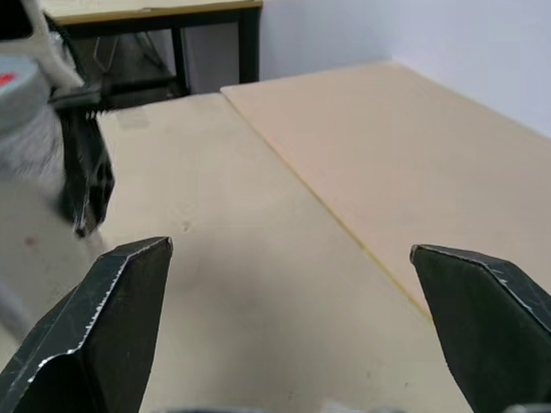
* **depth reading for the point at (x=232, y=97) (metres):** 0.683
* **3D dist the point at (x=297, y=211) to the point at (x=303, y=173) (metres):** 0.077
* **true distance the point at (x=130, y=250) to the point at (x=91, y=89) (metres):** 0.099
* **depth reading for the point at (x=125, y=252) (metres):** 0.078
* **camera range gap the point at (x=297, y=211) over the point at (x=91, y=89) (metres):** 0.286
